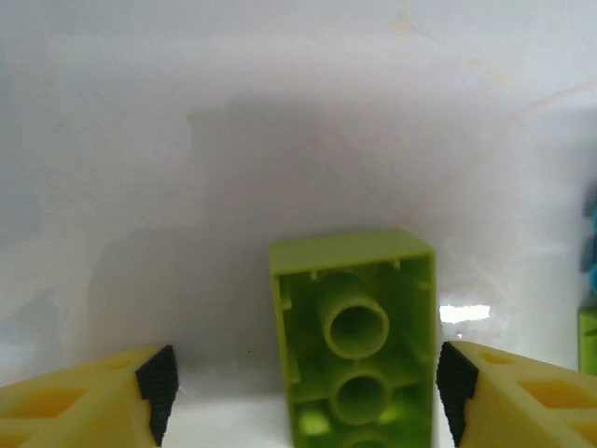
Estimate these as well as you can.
Depth reading at the table located at (280, 139)? Use a full sentence.
=> The distance between the camera and the table located at (280, 139) comes out to 8.3 cm.
Give me the direct distance from the table located at (280, 139) to the lime green brick located at (354, 336). Use a full sentence.
=> Measured in 3D, the distance from the table located at (280, 139) to the lime green brick located at (354, 336) is 4.6 cm.
Is pixel (52, 344) at less than 6 cm from the camera?
=> Nope
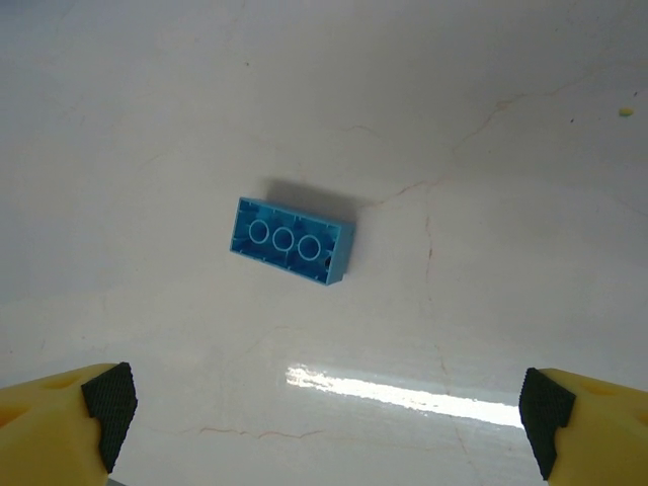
Depth reading at the brick located at (292, 240)? Use a full sentence.
=> The distance between the camera and the brick located at (292, 240) comes out to 21.5 cm.
Give me the direct distance from pixel (452, 258) to pixel (52, 233). Use a full sentence.
=> Measured in 3D, the distance from pixel (452, 258) to pixel (52, 233) is 32.7 cm.
Is pixel (627, 422) at less than 10 cm from the camera?
=> Yep
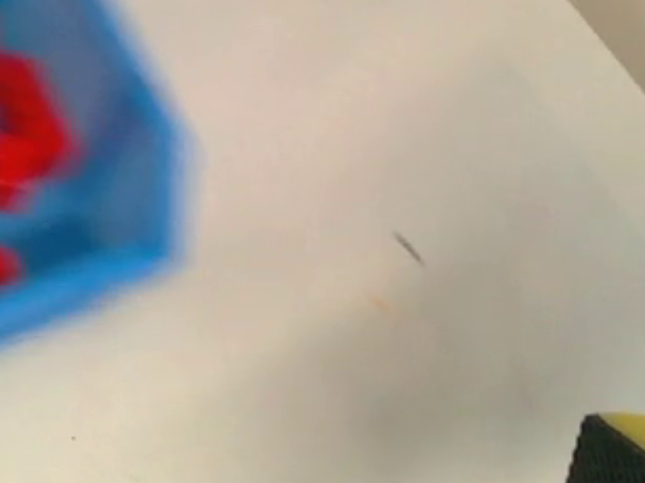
Depth reading at pixel (337, 423)? Use a full sentence.
=> The distance between the camera and pixel (337, 423) comes out to 47.0 cm.
Give me the direct distance from pixel (152, 444) to pixel (543, 221). Use a full sentence.
=> Measured in 3D, the distance from pixel (152, 444) to pixel (543, 221) is 33.5 cm.
Is pixel (456, 301) at less than 25 cm from the camera?
=> Nope
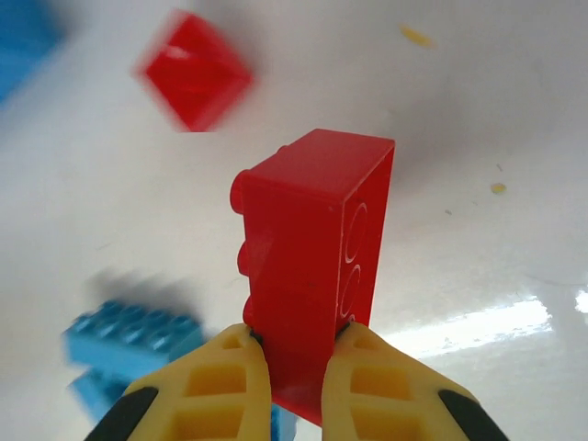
Depth reading at pixel (359, 172)? Use a full sentence.
=> The distance between the camera and pixel (359, 172) comes out to 6.8 cm.
Give me the direct distance from pixel (65, 176) to the red lego located at (317, 266). Use a full sentence.
=> Measured in 3D, the distance from pixel (65, 176) to the red lego located at (317, 266) is 19.2 cm.
Is the loose red cube located at (195, 83) at less than 8.8 cm from the camera?
=> Nope
